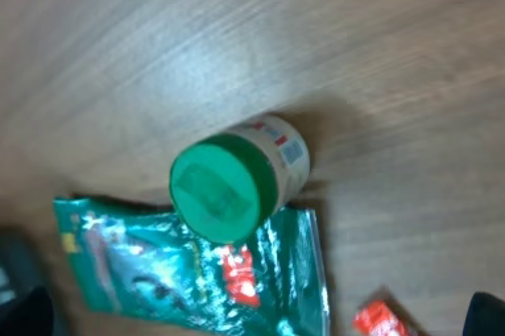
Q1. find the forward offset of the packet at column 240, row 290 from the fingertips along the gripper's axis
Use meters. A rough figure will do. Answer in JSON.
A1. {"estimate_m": 0.21}

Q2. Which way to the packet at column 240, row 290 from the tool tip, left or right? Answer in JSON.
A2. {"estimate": "left"}

